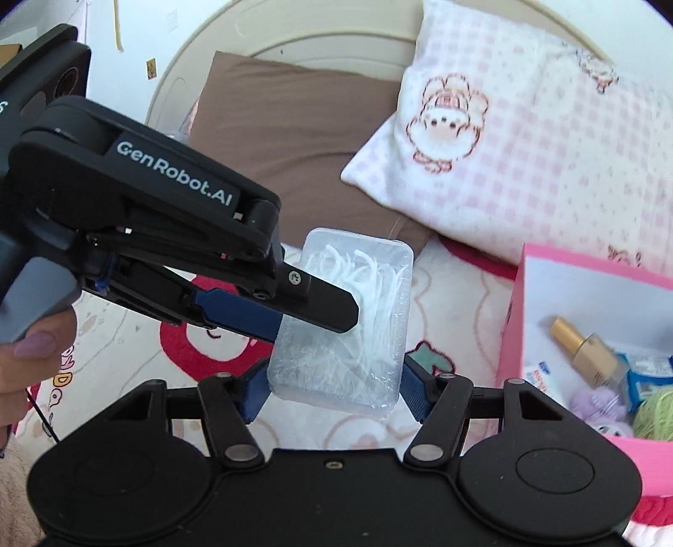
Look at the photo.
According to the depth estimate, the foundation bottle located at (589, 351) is twenty-five centimetres from the camera.
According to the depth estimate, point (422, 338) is thirty-four centimetres from the camera.
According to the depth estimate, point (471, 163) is thirty-four centimetres from the camera.
